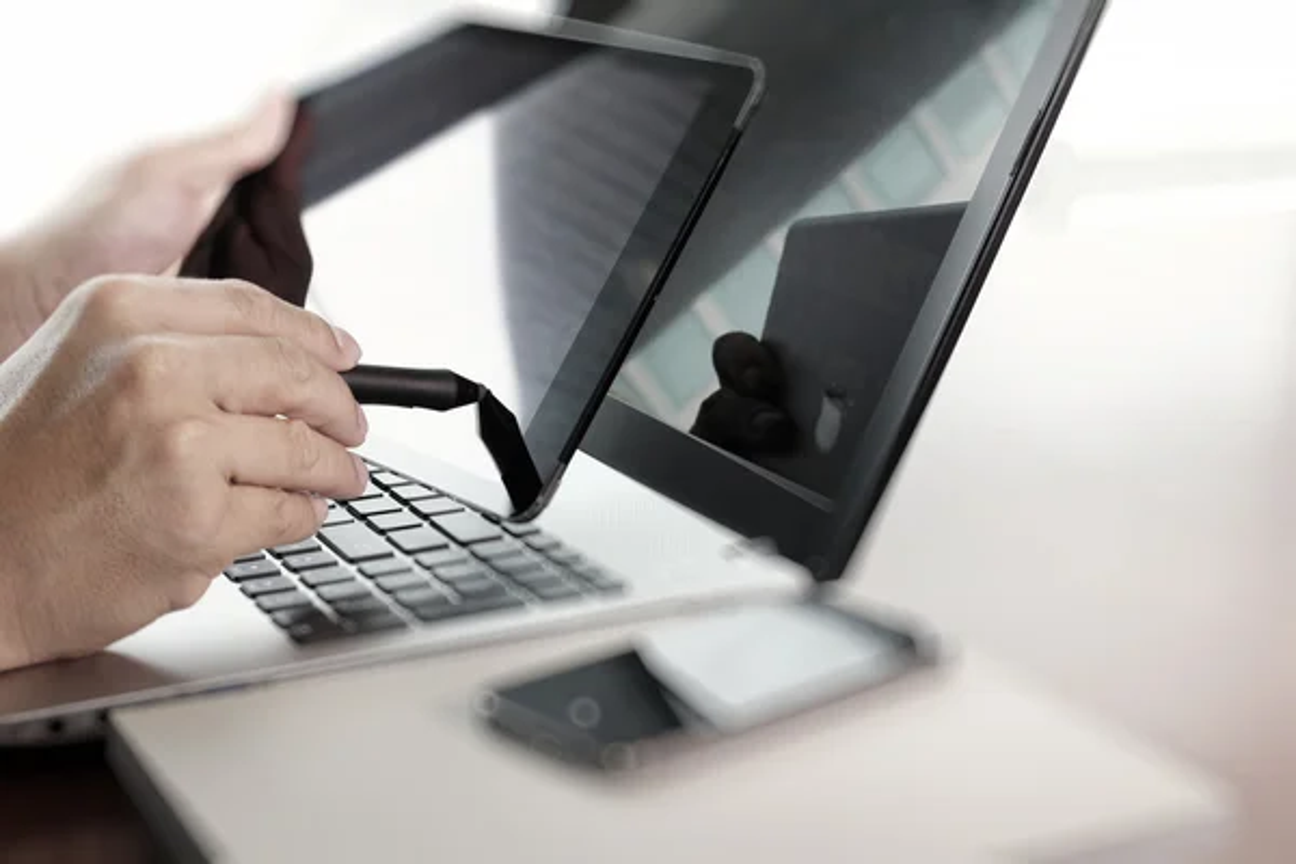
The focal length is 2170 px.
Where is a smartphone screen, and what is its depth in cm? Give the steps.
Position in the image: (703, 681)
Edge pixels: (495, 729), (923, 642)
Size in the image = √((923 - 495)² + (729 - 642)²) = 437 px
Real size ≈ 11.4 cm
Depth = focal length · real size / size in the image = 2170 · 11.4 / 437 = 56.6 cm
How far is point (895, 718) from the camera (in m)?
0.56
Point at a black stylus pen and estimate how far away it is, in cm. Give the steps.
Position in the image: (411, 387)
Edge pixels: (342, 376), (484, 394)
Size in the image = √((484 - 342)² + (394 - 376)²) = 143 px
Real size ≈ 4.2 cm
Depth = focal length · real size / size in the image = 2170 · 4.2 / 143 = 63.7 cm
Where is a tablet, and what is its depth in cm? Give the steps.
Position in the image: (493, 221)
Edge pixels: (186, 273), (761, 78)
Size in the image = √((761 - 186)² + (273 - 78)²) = 607 px
Real size ≈ 19.9 cm
Depth = focal length · real size / size in the image = 2170 · 19.9 / 607 = 71.1 cm
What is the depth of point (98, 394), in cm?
58.3
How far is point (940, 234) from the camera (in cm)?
62.4
